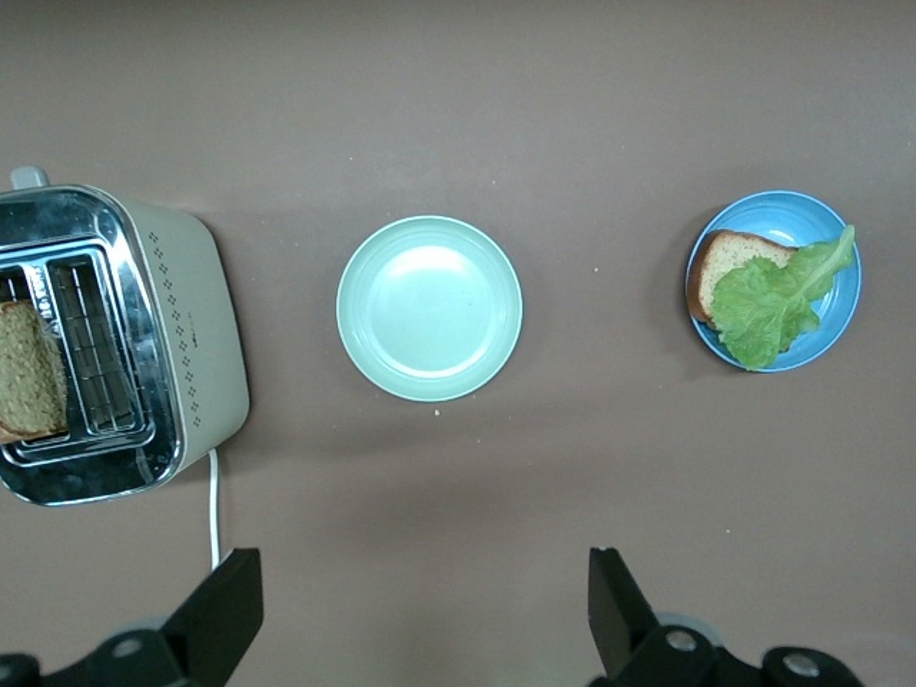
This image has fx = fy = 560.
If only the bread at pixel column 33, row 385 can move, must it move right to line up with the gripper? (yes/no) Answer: yes
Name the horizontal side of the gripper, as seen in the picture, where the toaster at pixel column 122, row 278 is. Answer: left
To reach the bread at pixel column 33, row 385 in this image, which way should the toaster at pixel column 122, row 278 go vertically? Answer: down
